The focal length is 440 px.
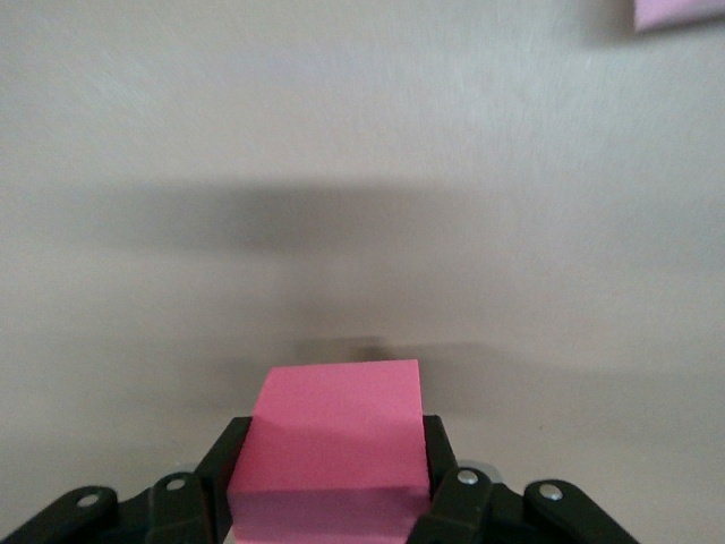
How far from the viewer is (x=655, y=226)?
178 millimetres

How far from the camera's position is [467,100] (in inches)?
6.81

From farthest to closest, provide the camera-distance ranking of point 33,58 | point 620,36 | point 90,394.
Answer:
point 90,394 > point 33,58 > point 620,36

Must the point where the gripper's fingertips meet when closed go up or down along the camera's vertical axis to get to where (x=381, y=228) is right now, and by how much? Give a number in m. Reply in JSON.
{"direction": "up", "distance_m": 0.080}

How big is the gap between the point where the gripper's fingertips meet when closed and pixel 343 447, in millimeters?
37

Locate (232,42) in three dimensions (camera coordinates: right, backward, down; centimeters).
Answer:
(-5.4, -17.8, -9.5)

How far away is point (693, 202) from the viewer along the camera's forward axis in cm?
17.4

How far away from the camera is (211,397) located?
226 mm

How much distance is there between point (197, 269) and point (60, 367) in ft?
0.335

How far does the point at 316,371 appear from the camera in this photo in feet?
0.543

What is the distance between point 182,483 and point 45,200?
0.550 ft

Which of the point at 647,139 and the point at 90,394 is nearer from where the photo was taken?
the point at 647,139

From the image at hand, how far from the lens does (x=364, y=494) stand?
11.5 centimetres

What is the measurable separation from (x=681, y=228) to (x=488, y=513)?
147 millimetres

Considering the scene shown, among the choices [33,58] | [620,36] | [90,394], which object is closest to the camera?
[620,36]

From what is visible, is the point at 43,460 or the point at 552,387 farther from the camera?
the point at 43,460

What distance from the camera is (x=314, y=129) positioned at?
183 mm

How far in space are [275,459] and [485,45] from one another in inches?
6.46

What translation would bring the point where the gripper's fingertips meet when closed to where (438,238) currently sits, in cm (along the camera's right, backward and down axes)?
(4.3, -2.6, -7.5)

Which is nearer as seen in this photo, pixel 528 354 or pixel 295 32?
pixel 295 32

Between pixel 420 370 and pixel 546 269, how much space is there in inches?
2.88

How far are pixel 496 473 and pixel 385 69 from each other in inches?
7.57

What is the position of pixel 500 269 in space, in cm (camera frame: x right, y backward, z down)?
(5.9, -19.1, -0.2)

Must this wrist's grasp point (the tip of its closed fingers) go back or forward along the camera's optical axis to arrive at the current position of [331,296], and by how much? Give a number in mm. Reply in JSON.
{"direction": "forward", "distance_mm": 39}

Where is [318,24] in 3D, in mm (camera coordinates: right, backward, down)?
(-18, -172, -99)

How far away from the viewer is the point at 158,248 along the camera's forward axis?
20.7 cm

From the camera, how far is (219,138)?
0.621 ft
